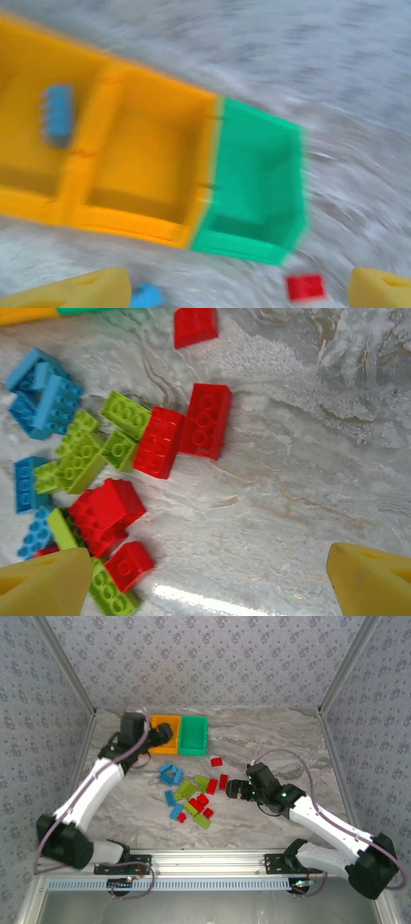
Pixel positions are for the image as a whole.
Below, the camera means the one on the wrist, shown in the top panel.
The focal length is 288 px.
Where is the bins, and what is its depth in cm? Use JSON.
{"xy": [144, 219], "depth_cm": 28.9}
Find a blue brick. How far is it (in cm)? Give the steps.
Location: (57, 112)
Endpoints: (59, 84), (59, 147)
Apparent span = 147 - 84 = 63 px
Physical span ≈ 7.1 cm
Depth = focal length × physical span / apparent span = 288 × 7.1 / 63 = 32.5 cm
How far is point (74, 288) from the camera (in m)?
0.074
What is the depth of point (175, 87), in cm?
33.2
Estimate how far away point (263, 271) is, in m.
0.373
